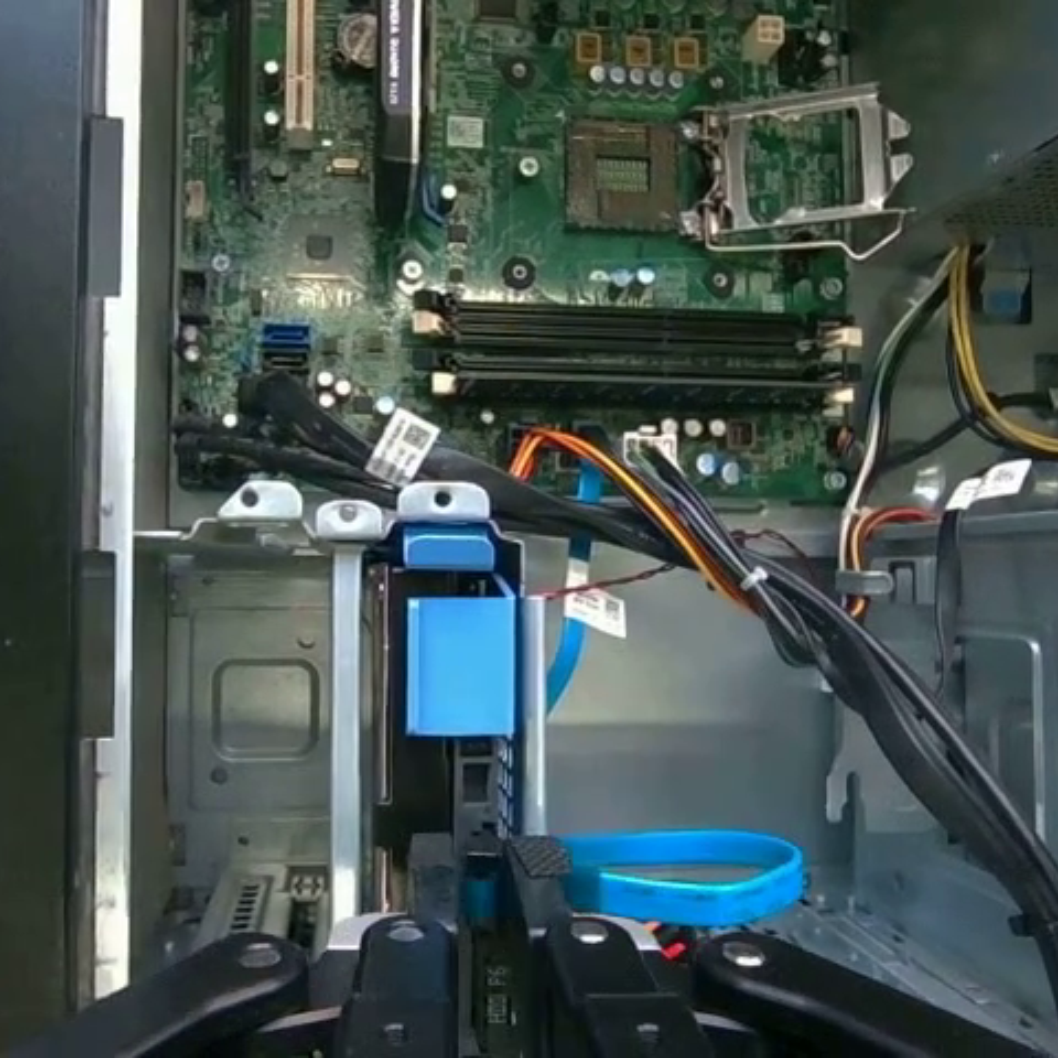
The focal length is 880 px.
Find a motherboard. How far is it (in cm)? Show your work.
Position in the image: (439, 192)
Edge pixels: (179, 251), (840, 251)
Apparent size = 840 - 179 = 661 px
True size ≈ 24.1 cm
Distance from the camera = focal length × true size / apparent size = 880 × 24.1 / 661 = 32.1 cm
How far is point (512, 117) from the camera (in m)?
0.316
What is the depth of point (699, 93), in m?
0.322
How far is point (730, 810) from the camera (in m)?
0.332
